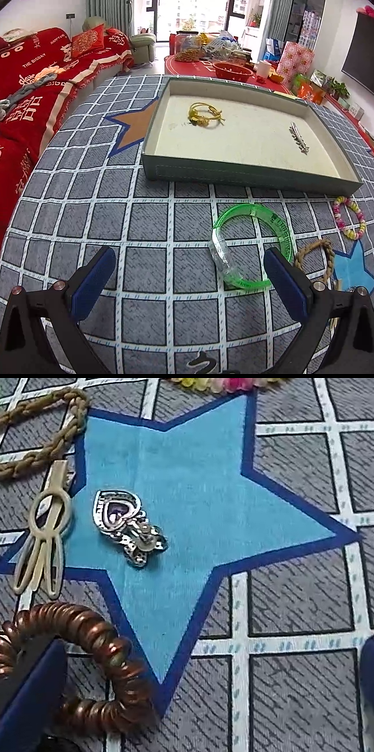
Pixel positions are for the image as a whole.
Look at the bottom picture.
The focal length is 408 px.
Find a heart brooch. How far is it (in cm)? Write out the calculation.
Location: (127, 527)
Opposite edges: (108, 539), (145, 510)
Span in the image = √((145 - 108)² + (539 - 510)²) = 47 px
True span ≈ 1.7 cm
Distance from the camera = focal length × true span / span in the image = 408 × 1.7 / 47 = 14.8 cm
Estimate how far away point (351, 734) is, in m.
0.106
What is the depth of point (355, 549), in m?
0.136
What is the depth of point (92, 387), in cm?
18.9
